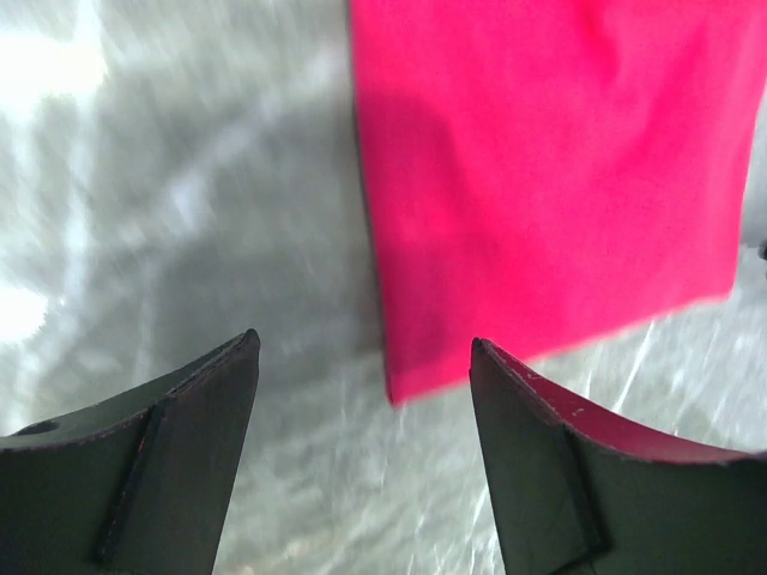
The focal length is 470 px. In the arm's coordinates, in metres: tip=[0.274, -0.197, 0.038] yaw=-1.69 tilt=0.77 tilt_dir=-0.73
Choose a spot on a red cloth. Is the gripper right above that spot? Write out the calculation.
Red cloth: at (555, 146)
Going straight down, the gripper lands at: (329, 320)
Error right in the picture: about 0.087 m
Error up in the picture: about 0.063 m
Picture right, in the arm's axes = (cos(yaw), sin(yaw)) = (cos(-1.69), sin(-1.69)) = (-0.119, -0.993)
Picture up, in the arm's axes = (-sin(yaw), cos(yaw)) = (0.993, -0.119)
Move = error right * picture right + error up * picture up = 0.087 * (-0.119, -0.993) + 0.063 * (0.993, -0.119) = (0.052, -0.094) m
Target = tip + move = (0.274, -0.197) + (0.052, -0.094) = (0.326, -0.291) m
Distance to move = sqrt(0.052^2 + (-0.094)^2) = 0.107 m
Lined up (within 0.02 m)? 0.107 >= 0.02, so no
